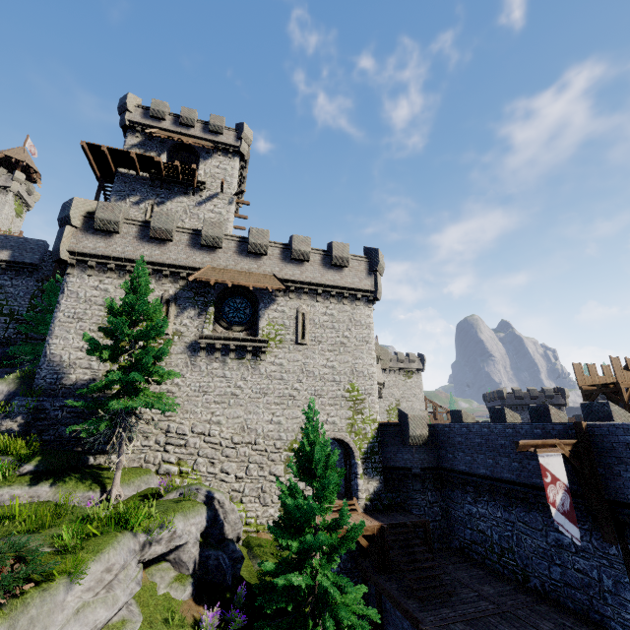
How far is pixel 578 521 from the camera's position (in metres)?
12.6

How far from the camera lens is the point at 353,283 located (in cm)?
2322

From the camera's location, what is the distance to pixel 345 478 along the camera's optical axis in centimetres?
2020

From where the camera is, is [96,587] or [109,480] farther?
[109,480]

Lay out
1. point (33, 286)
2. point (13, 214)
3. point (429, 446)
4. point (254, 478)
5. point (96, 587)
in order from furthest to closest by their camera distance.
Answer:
point (13, 214) > point (33, 286) > point (429, 446) > point (254, 478) > point (96, 587)

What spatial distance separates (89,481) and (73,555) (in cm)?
592

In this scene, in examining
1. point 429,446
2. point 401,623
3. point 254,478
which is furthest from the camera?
point 429,446

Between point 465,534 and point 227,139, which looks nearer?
point 465,534

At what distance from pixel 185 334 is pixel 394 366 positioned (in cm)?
4619

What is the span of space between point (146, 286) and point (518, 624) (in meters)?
20.9

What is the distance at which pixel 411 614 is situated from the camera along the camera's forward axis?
1223 centimetres

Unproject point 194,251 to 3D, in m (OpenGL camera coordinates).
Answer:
(-7.79, 4.10, -20.34)

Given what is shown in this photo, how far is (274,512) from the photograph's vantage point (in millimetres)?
16875

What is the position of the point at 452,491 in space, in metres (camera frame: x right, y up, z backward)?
(8.33, -10.72, -19.11)

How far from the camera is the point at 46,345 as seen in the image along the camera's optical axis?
16.8 m

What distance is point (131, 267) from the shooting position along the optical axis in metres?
19.0

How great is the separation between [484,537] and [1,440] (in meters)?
23.5

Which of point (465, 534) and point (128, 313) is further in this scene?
point (465, 534)

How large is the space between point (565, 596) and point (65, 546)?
59.5ft

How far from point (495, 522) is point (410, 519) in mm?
4177

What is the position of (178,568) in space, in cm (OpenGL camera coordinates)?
(-468, -870, -1081)

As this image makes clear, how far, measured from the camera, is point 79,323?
1750 centimetres

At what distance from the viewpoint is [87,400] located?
1631cm
